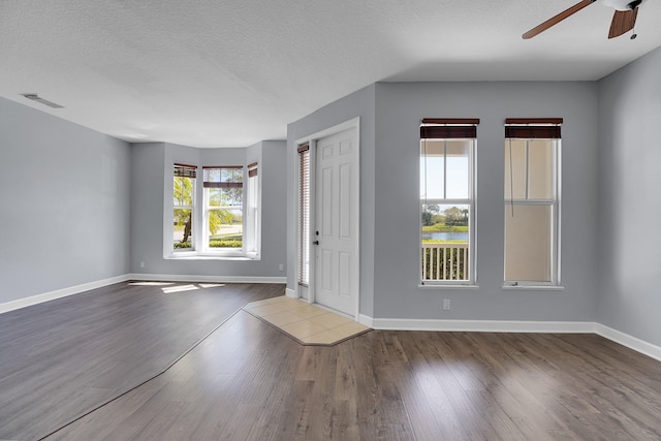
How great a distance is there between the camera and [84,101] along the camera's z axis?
412 cm

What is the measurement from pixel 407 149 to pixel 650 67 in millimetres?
2302

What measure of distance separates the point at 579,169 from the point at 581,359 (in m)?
2.00

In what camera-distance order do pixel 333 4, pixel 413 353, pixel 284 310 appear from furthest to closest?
pixel 284 310 > pixel 413 353 > pixel 333 4

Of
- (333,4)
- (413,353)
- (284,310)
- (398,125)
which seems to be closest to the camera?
(333,4)

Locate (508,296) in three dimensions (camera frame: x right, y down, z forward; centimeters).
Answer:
(198, 85, 351)

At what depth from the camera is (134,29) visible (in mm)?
2557

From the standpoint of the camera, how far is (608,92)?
133 inches

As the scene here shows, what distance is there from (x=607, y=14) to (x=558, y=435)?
2.96m

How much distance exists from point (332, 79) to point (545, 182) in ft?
8.84

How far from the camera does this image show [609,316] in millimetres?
3332

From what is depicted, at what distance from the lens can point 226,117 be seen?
15.5ft

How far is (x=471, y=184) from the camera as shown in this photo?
11.9 feet

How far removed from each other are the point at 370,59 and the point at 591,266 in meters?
3.27

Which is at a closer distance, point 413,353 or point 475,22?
point 475,22

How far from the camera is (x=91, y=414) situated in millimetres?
1989

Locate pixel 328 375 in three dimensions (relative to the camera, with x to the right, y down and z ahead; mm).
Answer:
(-12, 1230, 2512)

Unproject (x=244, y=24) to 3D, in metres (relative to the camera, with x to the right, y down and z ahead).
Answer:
(-0.68, -1.55, 2.50)

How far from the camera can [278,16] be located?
2402 millimetres

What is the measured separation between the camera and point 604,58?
305 centimetres

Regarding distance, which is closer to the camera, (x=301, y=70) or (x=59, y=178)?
(x=301, y=70)

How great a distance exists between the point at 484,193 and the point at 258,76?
2805 millimetres

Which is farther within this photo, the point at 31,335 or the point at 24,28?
the point at 31,335
